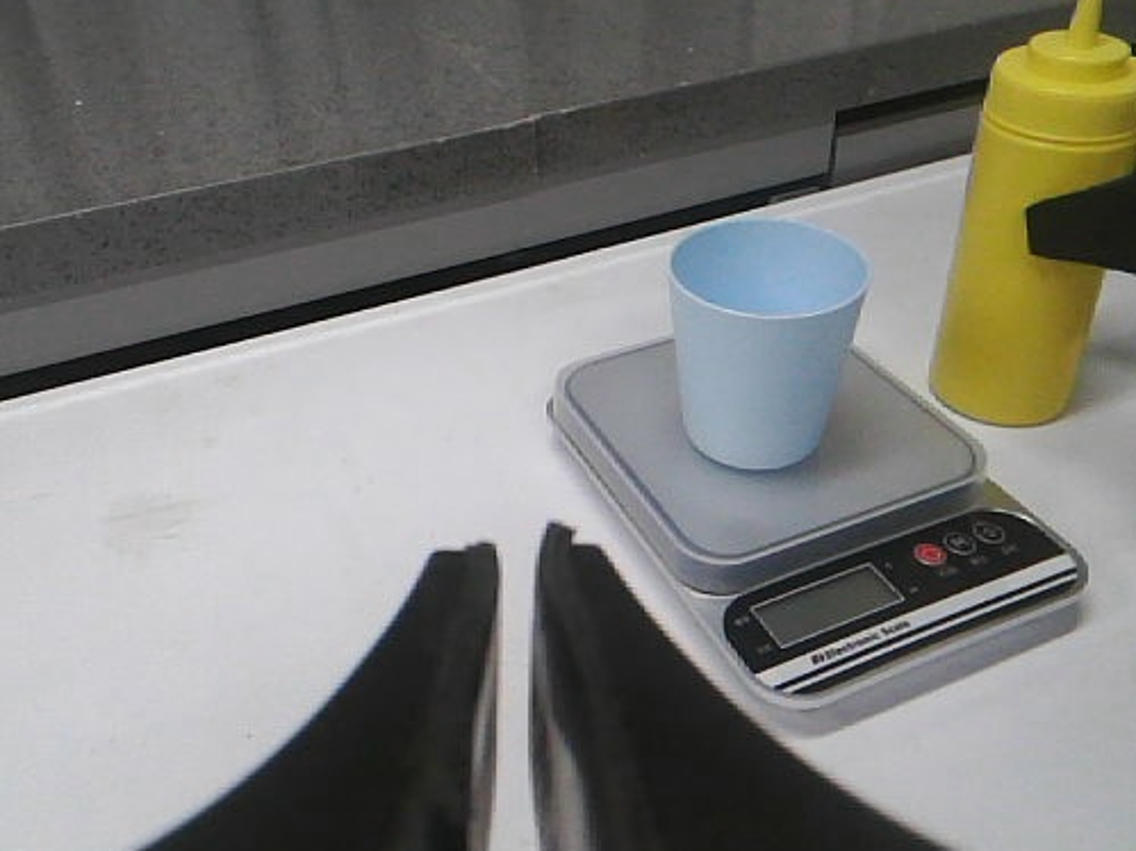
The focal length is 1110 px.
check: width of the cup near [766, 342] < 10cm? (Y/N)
Y
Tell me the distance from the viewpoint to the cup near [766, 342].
40.4cm
